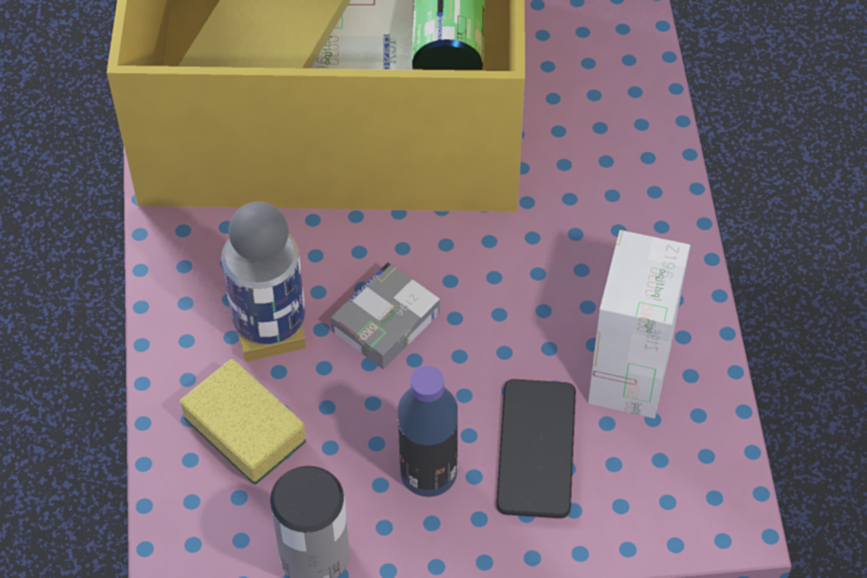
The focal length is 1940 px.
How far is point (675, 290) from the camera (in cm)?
177.1
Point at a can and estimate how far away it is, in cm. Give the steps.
Position in the image: (448, 35)
Opposite edges: (413, 35), (483, 35)
Apparent size = 483 - 413 = 70 px
Actual size ≈ 7.3 cm
Depth = focal length · actual size / apparent size = 1940 · 7.3 / 70 = 202.3 cm
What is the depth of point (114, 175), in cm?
318.0
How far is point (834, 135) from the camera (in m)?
3.218
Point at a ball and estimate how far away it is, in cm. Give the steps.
Position in the image: (258, 231)
Opposite edges: (228, 231), (288, 231)
Apparent size = 288 - 228 = 60 px
Actual size ≈ 5.5 cm
Depth = focal length · actual size / apparent size = 1940 · 5.5 / 60 = 177.8 cm
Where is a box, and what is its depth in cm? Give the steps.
Position in the image: (385, 315)
Opposite edges: (353, 347), (417, 283)
Apparent size = √((417 - 353)² + (347 - 283)²) = 91 px
Actual size ≈ 9.2 cm
Depth = focal length · actual size / apparent size = 1940 · 9.2 / 91 = 196.1 cm
